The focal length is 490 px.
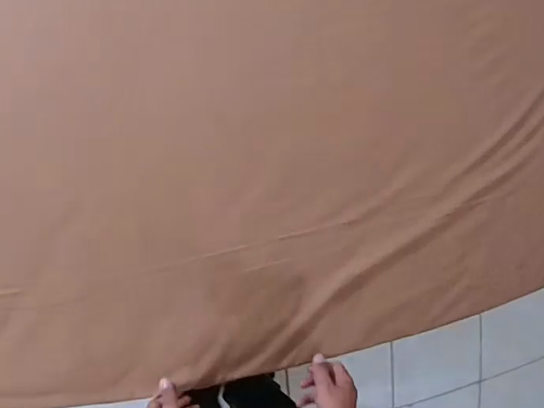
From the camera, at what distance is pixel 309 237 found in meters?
0.704

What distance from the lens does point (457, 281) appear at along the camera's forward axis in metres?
0.756

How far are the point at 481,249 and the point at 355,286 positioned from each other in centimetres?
22.8

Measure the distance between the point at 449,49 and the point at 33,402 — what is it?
0.874 metres

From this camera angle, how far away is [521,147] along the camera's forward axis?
74.5 centimetres

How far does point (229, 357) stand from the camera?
72.0 centimetres

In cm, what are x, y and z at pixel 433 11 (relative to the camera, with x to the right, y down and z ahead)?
(27.0, -30.0, 71.1)

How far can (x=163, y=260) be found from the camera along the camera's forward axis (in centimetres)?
68.2

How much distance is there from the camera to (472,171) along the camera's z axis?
730 mm

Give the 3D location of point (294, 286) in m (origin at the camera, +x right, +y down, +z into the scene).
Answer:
(0.034, 0.120, 0.717)

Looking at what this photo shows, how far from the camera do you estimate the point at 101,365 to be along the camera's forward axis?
0.686 m

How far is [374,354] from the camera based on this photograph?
4.302 ft

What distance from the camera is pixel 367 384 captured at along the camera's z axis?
1.327 m

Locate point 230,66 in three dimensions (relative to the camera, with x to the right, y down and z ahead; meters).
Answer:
(-0.055, -0.193, 0.670)
